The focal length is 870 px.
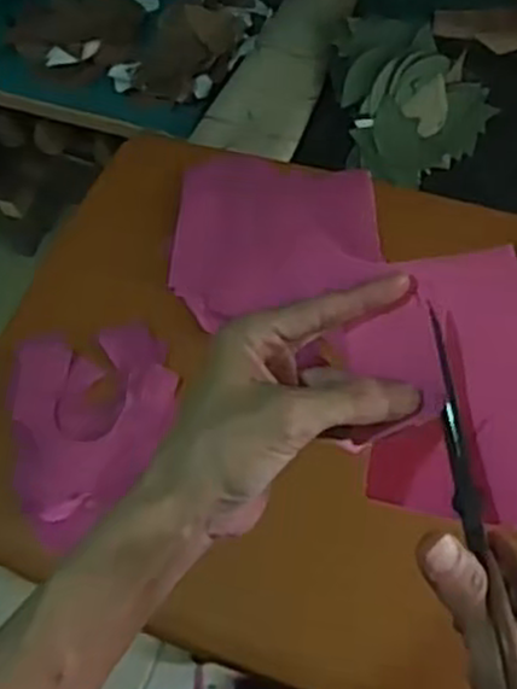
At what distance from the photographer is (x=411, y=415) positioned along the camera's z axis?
1.425ft

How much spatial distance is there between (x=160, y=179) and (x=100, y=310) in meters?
0.16

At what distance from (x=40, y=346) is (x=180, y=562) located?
1.571ft

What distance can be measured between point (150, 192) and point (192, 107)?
0.24 m

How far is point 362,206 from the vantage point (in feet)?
2.99

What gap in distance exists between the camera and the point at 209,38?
1.07 m

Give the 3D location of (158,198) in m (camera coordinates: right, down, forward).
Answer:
(-0.106, -0.158, 0.923)

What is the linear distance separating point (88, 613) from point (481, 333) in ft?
0.72

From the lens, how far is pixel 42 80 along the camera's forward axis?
1149 mm

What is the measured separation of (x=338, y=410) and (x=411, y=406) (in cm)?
4.3

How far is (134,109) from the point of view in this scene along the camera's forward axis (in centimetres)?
112.0

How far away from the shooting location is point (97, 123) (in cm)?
117.8

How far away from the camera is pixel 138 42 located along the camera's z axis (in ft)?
3.84

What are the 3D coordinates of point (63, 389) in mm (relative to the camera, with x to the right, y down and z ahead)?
(-184, 37, 851)

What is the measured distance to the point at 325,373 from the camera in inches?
18.22

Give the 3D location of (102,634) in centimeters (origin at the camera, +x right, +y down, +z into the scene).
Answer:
(-6.8, 12.3, 41.3)

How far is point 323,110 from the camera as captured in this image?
1047 mm
